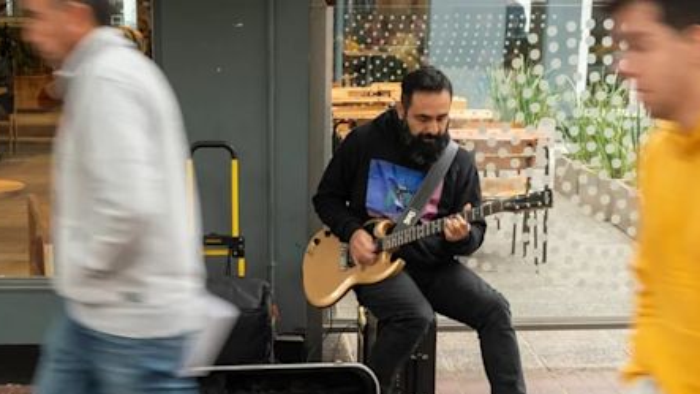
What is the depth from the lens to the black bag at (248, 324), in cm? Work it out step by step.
Edges: (239, 277), (239, 364)
Physical size parallel to the image plane ≈ 33.2 cm
Size in the image = 364 − 277 = 87 px
Focal length ≈ 1090 px
Depth = focal length × physical size / size in the image = 1090 × 33.2 / 87 = 416.0 cm
